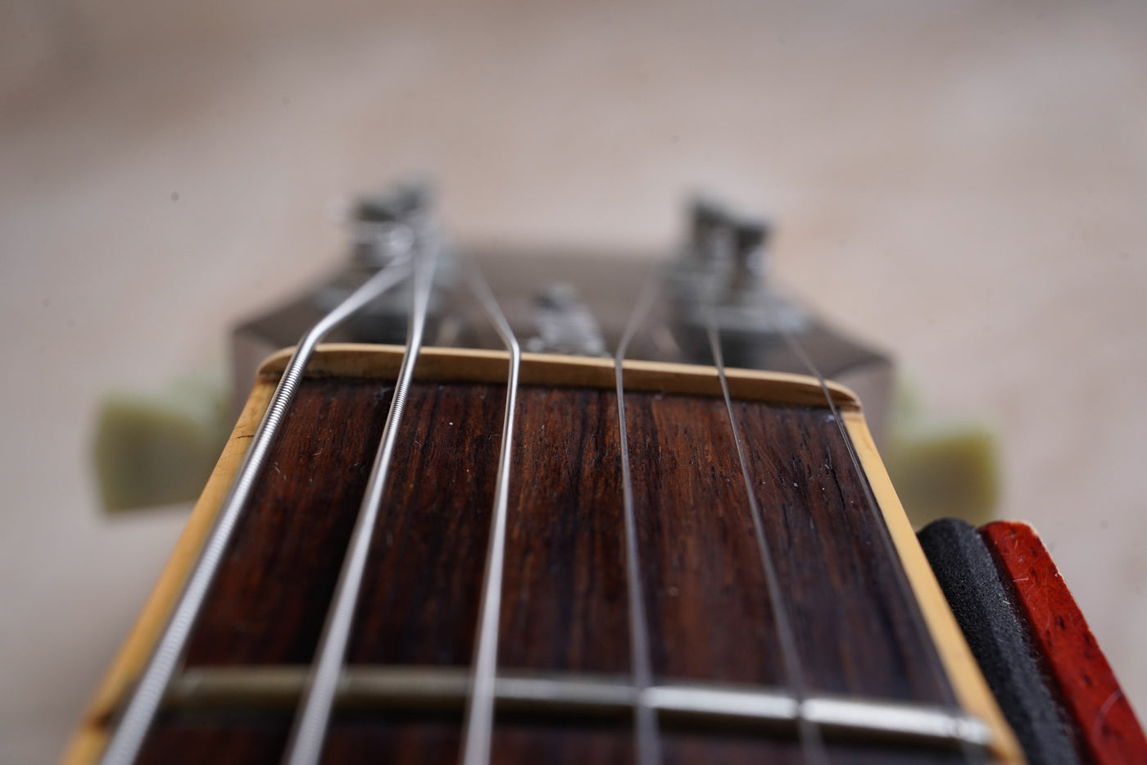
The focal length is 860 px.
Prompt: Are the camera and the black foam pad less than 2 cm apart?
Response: No

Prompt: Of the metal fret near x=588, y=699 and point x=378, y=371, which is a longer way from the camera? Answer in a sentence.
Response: My answer is point x=378, y=371.

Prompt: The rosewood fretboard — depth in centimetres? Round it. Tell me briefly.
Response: Maybe 5 cm.

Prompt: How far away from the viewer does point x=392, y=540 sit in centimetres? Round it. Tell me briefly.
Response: Close to 5 cm.

